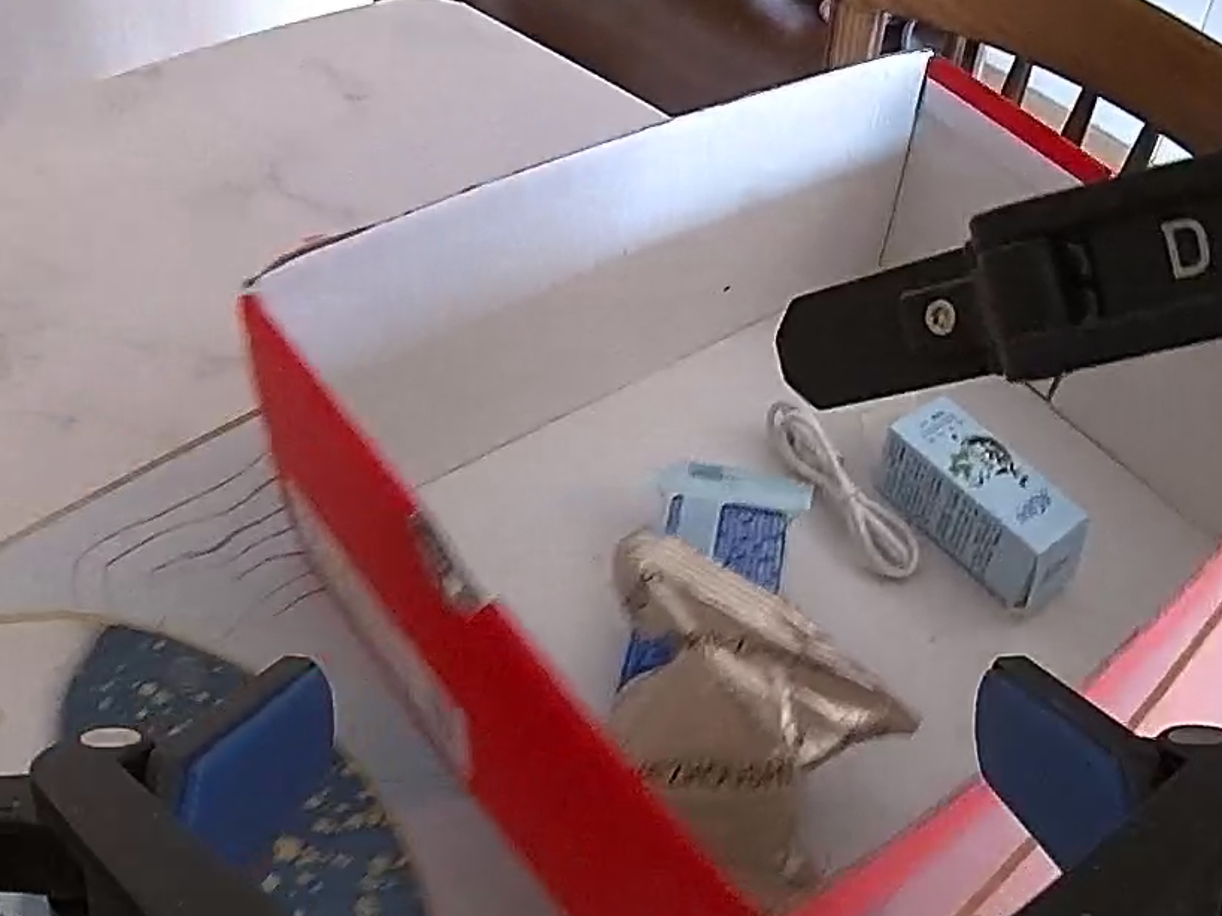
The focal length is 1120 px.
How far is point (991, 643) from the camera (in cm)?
34.6
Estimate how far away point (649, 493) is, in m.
0.379
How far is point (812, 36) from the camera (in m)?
2.278
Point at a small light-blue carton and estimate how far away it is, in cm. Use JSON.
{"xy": [952, 478], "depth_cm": 35.2}
